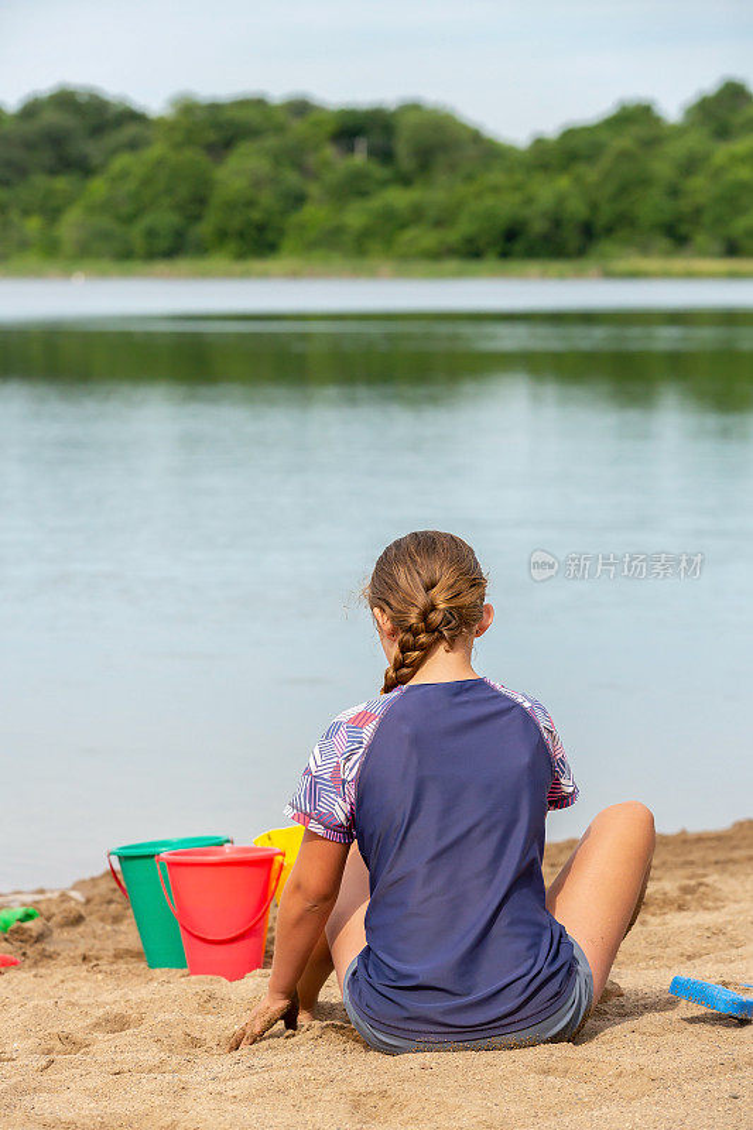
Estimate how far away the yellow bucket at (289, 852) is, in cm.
804.7
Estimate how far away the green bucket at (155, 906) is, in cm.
755.5
